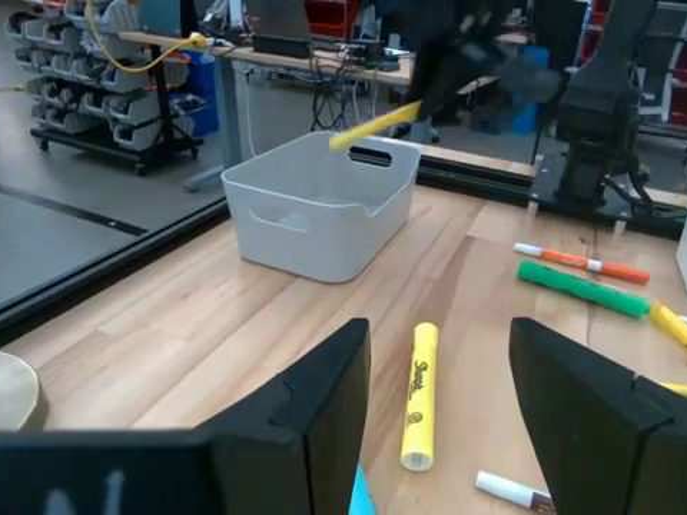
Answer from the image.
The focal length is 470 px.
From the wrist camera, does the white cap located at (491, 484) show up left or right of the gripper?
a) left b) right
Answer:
b) right
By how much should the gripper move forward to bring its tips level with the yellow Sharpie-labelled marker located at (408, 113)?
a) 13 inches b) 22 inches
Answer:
a) 13 inches
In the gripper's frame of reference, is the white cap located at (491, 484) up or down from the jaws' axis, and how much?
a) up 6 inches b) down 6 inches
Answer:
b) down 6 inches
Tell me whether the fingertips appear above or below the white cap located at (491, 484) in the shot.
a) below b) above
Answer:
b) above
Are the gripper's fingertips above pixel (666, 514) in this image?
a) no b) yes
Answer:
b) yes
